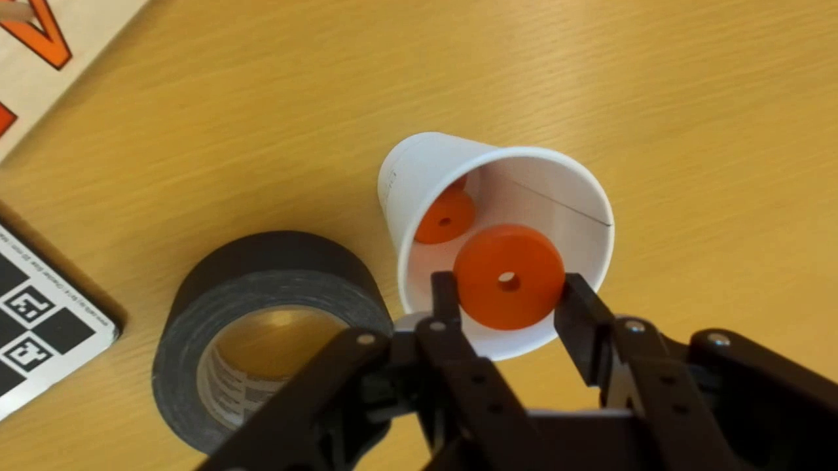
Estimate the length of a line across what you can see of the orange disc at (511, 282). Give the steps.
Actual span ≈ 3.6 cm
Opposite edges: (499, 225), (521, 328)
Span in pixels = √((521 − 499)² + (328 − 225)²) = 105 px
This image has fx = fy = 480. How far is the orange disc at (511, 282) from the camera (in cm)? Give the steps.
Depth = focal length × actual span ÷ span in pixels = 480 × 3.6 ÷ 105 = 16.5 cm
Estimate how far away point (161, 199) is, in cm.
23.9
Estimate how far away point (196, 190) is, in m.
0.242
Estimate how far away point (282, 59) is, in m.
0.230
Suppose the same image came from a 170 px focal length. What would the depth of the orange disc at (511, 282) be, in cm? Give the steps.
Depth = focal length × actual span ÷ span in pixels = 170 × 3.6 ÷ 105 = 5.8 cm
